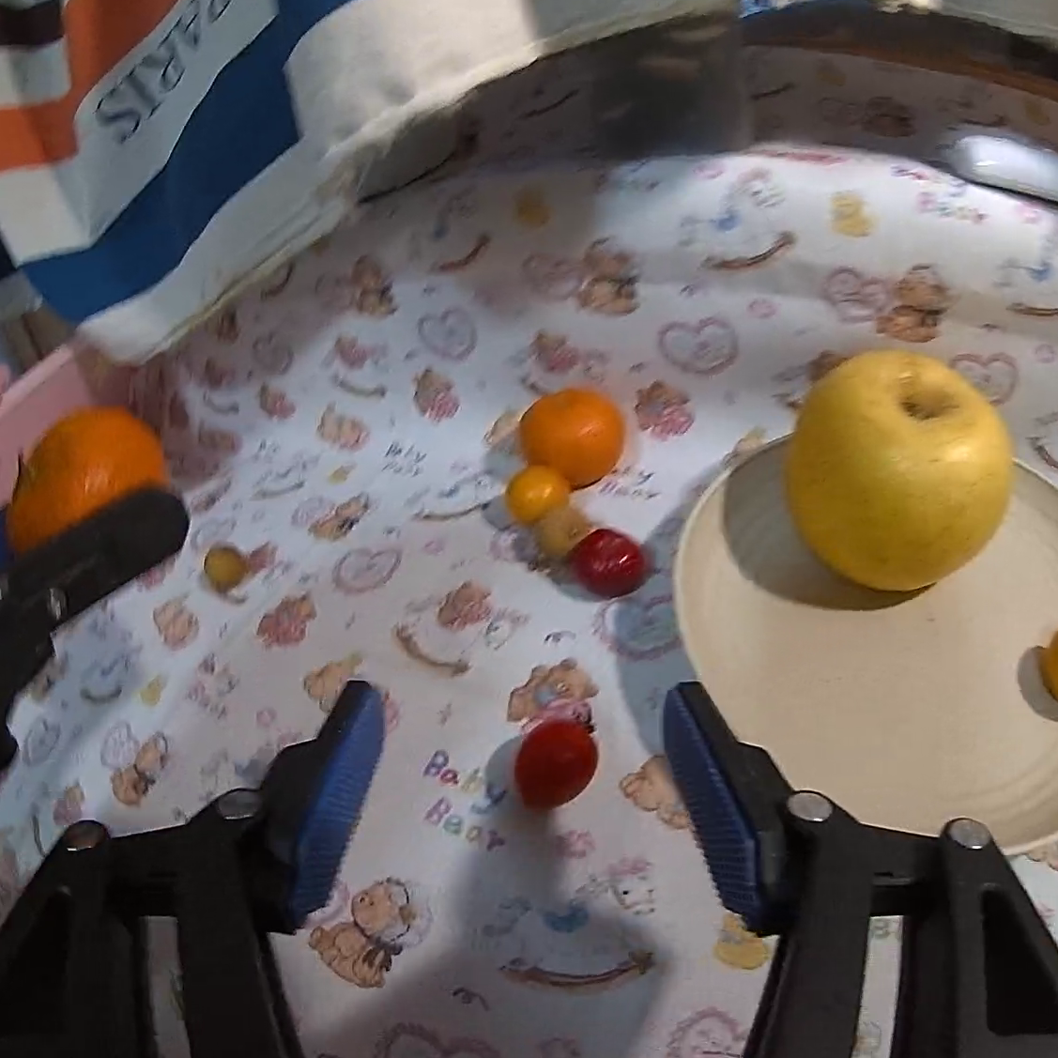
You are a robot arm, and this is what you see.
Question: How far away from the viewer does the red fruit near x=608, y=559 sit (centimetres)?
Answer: 21.5 centimetres

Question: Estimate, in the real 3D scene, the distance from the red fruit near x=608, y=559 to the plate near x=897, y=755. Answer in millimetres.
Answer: 126 millimetres

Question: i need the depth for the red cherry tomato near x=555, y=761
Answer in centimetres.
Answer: 15.7 centimetres

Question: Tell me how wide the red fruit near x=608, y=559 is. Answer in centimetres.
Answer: 2.8 centimetres

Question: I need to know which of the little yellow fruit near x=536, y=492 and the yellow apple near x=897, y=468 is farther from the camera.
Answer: the little yellow fruit

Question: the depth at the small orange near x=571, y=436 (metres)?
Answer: 0.255 metres

